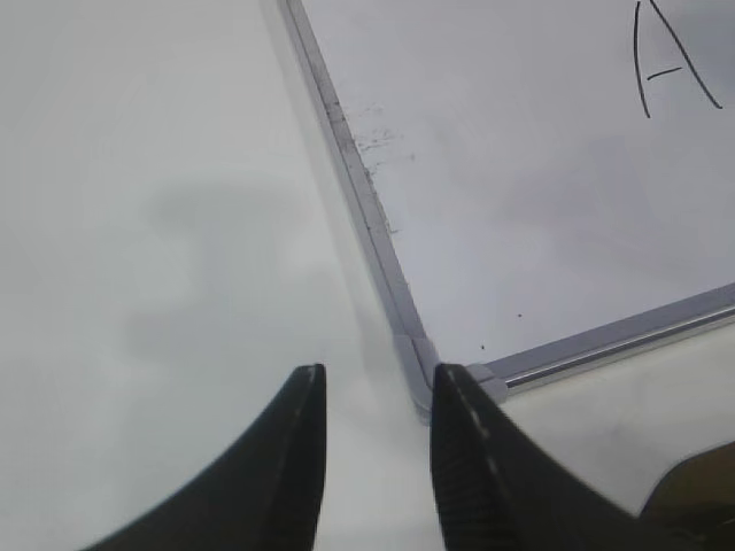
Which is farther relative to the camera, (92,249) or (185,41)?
(185,41)

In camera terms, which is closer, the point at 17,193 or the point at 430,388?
the point at 430,388

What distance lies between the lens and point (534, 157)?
361 millimetres

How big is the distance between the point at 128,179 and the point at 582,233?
1.014 feet

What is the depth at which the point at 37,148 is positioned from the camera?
433 mm

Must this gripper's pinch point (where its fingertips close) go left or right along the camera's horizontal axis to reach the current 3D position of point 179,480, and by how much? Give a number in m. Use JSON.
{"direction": "left", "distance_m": 0.102}

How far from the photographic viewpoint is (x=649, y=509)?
269 mm

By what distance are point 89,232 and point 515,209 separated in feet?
0.930

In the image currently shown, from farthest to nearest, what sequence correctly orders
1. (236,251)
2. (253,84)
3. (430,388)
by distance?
(253,84), (236,251), (430,388)

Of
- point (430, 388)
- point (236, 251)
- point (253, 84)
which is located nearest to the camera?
point (430, 388)

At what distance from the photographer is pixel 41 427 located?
32.6 centimetres

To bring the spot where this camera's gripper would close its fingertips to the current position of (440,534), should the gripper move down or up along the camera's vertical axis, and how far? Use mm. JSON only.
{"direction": "down", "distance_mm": 101}

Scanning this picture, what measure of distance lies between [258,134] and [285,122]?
0.021m

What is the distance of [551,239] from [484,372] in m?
0.091

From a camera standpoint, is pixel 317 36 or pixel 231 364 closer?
pixel 231 364

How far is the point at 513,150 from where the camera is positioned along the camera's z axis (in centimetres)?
36.6

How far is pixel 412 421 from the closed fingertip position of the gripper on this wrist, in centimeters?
18.8

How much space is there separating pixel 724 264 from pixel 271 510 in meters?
0.321

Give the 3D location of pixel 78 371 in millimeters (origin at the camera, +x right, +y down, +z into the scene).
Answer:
(-172, 68, 339)

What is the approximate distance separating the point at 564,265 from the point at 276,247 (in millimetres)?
176

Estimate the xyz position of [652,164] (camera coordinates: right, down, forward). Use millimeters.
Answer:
(174, -56, 347)

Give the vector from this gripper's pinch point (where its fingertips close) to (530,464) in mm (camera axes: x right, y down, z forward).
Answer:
(21, -3, -41)

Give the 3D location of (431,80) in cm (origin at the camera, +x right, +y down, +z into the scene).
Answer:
(4.6, -12.6, 40.4)

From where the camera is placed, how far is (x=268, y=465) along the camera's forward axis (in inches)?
3.14

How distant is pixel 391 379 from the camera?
0.311 m

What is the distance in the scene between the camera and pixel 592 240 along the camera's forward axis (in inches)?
12.96

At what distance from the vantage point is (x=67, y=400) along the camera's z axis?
33.2 cm
